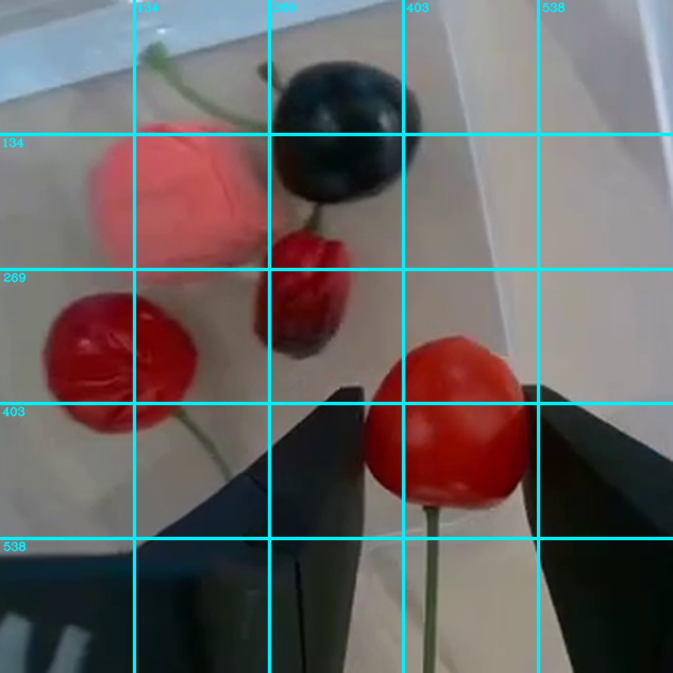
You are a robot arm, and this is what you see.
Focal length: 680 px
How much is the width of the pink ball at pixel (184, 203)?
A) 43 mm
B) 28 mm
B

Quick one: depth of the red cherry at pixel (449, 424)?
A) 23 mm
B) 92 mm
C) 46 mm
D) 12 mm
B

